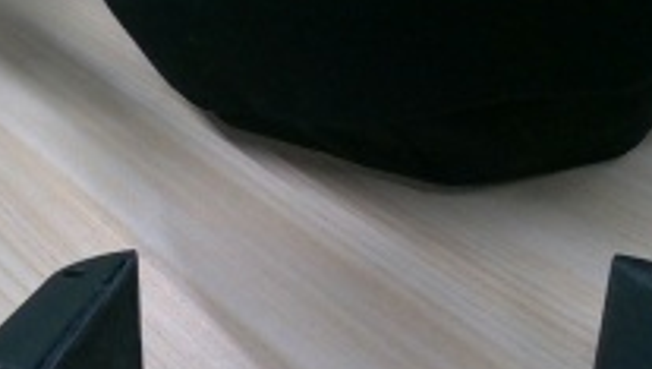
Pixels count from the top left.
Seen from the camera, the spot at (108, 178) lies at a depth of 18.5 cm.
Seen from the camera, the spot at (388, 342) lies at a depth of 14.4 cm.
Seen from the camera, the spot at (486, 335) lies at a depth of 14.3 cm.
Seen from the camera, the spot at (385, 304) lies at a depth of 15.0 cm.
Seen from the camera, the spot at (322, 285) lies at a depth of 15.5 cm.
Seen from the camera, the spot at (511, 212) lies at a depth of 16.4 cm.
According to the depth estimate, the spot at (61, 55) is 22.6 cm from the camera.
